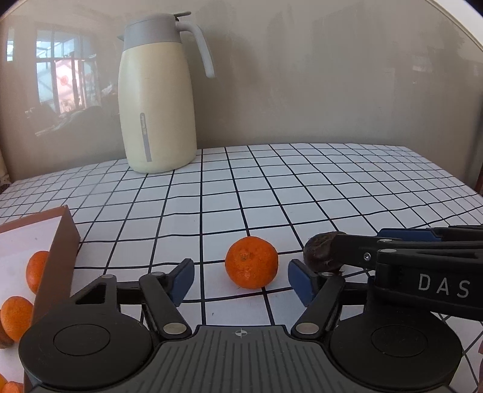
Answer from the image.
Question: Does the cream thermos jug have to move left or right to be centred horizontally in the picture?
Answer: right

Question: Would a person carrying the cream thermos jug over to the orange @ [252, 259] have to move it toward the right or the left side of the photo?
Answer: right

Question: camera-relative depth of the orange @ [252, 259] versus the cream thermos jug: closer or farther?
Answer: closer

Question: In the image, to move the cream thermos jug to the orange @ [252, 259], is the direction down or up?
Answer: down

Question: For grasp planning: is the width of the orange @ [252, 259] more than 8 cm? True or false?
Answer: false

